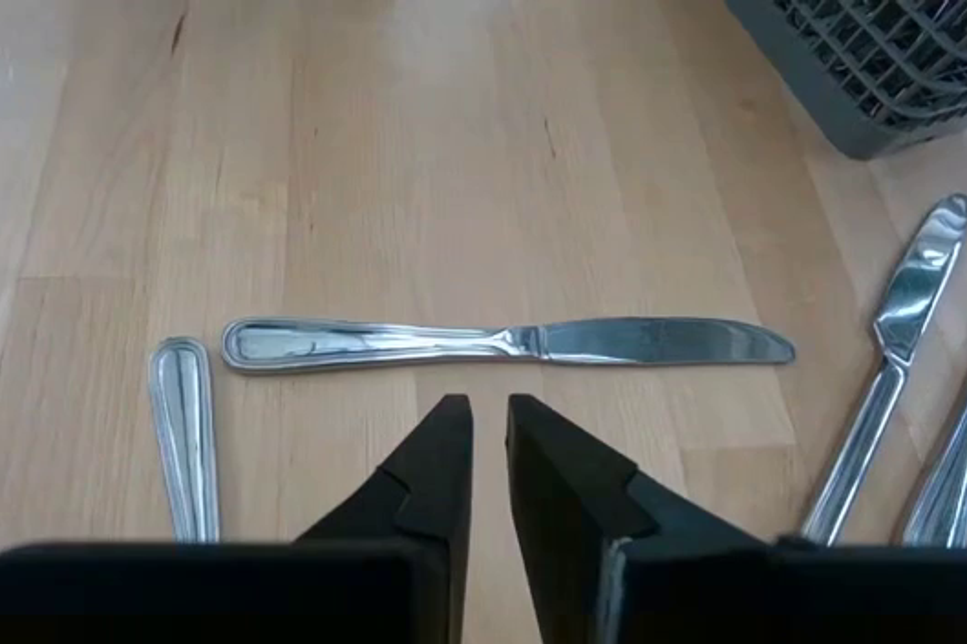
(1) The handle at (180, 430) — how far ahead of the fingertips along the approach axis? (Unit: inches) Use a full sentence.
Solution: Moving straight along its axis, the tool tip reaches the level of the handle at (180, 430) after 2.9 inches.
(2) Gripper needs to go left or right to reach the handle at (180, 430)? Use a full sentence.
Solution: To reach the handle at (180, 430), the hand has to go left.
